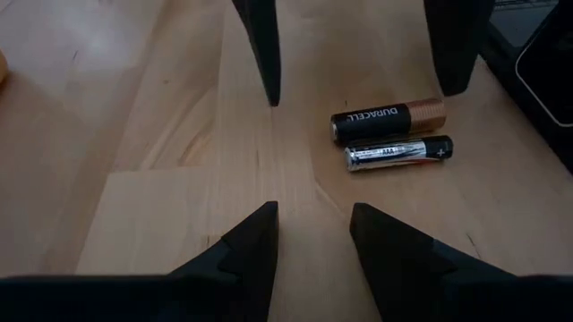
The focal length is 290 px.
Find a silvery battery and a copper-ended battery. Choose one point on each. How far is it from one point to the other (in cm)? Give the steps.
Silvery battery: at (431, 148), depth: about 11.7 cm
Copper-ended battery: at (416, 116), depth: about 12.3 cm
Offset across the image: about 1.4 cm
Depth offset = 12.3 - 11.7 = 0.6 cm
Distance = sqrt(offset across the image^2 + depth offset^2) = sqrt(1.4^2 + 0.6^2) = 1.5 cm
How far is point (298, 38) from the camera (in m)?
0.178
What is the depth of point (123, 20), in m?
0.205
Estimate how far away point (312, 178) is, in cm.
12.2
